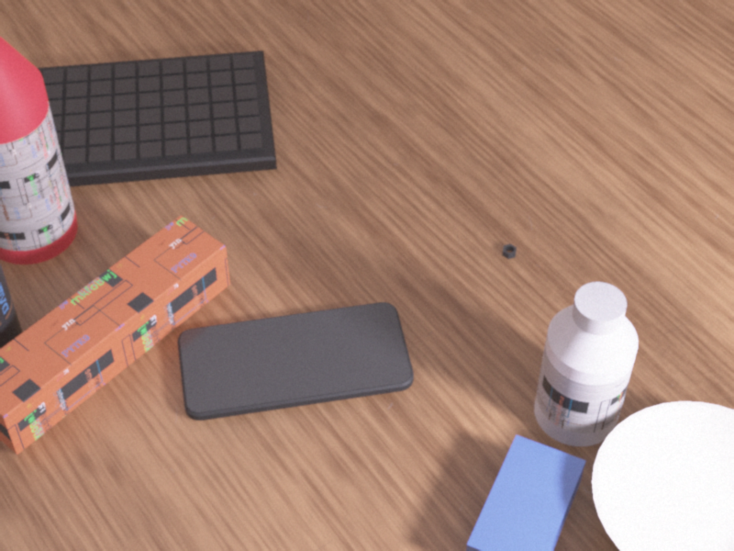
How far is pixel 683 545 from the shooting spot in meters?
0.757

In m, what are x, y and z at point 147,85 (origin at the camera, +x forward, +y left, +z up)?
(1.007, 0.174, 0.150)

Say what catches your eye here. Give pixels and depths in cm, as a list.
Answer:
- bottle (585,367): 74.9 cm

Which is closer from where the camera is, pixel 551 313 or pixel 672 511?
pixel 672 511

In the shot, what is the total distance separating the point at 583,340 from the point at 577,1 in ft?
1.514

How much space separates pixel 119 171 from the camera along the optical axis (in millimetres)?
950

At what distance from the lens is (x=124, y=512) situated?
2.539 ft

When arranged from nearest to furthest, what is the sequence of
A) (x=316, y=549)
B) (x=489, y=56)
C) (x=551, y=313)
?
(x=316, y=549) < (x=551, y=313) < (x=489, y=56)

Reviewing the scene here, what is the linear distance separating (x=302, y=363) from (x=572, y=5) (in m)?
0.453

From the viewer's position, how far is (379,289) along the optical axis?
892 millimetres

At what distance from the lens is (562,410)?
2.575 feet

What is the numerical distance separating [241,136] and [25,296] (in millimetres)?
205

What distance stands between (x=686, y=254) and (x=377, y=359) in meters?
0.246

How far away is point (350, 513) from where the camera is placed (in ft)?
2.540

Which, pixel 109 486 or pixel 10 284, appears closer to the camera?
pixel 109 486

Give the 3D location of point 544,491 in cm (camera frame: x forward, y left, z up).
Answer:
(75.7, -10.6, -12.9)

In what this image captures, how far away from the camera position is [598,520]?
77.2cm

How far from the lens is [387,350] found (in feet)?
2.777
